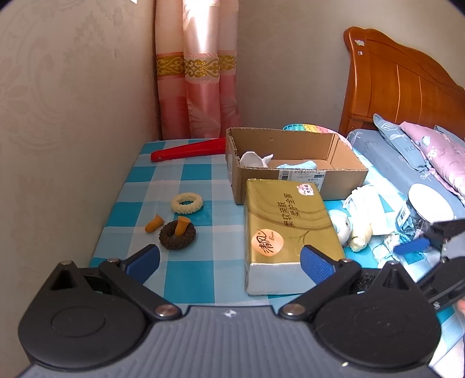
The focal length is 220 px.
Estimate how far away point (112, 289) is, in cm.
7.6
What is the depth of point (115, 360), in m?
0.04
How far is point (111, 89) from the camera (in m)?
0.29
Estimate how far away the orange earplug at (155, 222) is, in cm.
29.3
